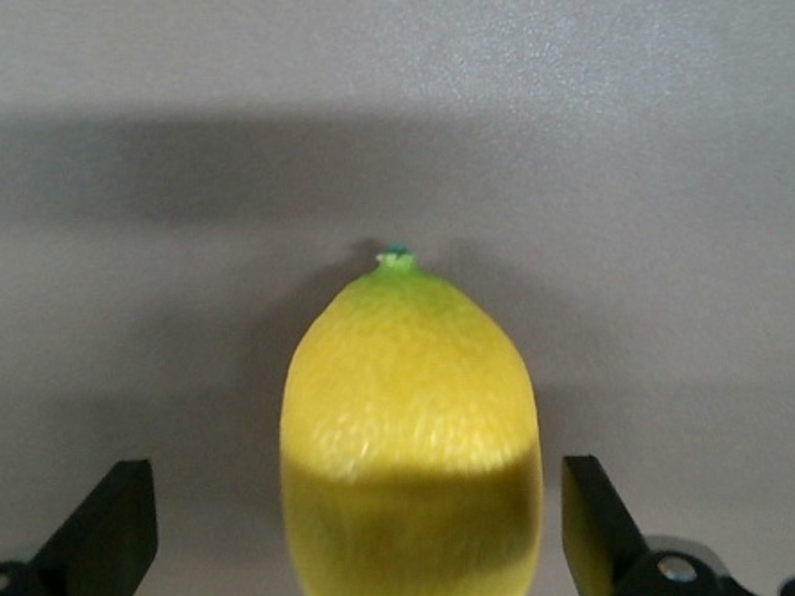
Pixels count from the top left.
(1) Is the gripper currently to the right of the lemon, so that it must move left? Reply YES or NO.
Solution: NO
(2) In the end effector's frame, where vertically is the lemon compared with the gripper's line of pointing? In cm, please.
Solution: Target offset 2.1 cm up.
